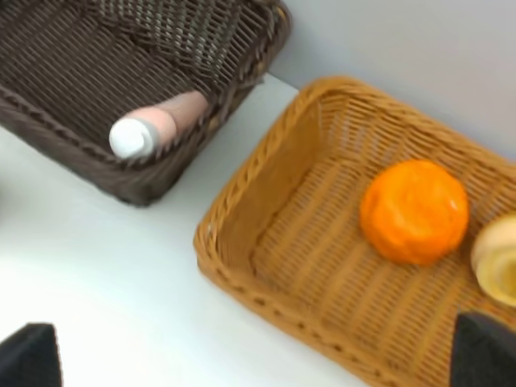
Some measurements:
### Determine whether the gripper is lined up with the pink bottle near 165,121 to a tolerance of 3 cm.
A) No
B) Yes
A

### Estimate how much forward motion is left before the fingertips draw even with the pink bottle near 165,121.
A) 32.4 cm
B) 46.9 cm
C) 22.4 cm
C

